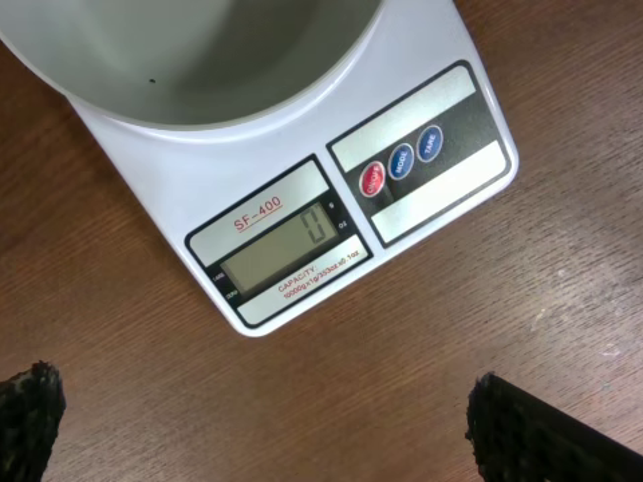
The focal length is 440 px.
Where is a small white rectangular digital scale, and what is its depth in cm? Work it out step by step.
Pixel: (287, 202)
Edge pixels: (158, 226), (470, 41)
Apparent span = √((470 - 158)² + (226 - 41)²) = 363 px
Physical span ≈ 15.3 cm
Distance from the camera = focal length · physical span / apparent span = 440 · 15.3 / 363 = 18.5 cm
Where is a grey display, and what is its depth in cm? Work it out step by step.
Pixel: (307, 232)
Edge pixels: (230, 278), (329, 219)
Apparent span = √((329 - 230)² + (278 - 219)²) = 115 px
Physical span ≈ 5.2 cm
Distance from the camera = focal length · physical span / apparent span = 440 · 5.2 / 115 = 19.9 cm
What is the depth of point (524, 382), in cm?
23.6
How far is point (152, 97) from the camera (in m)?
0.145
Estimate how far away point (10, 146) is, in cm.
20.2
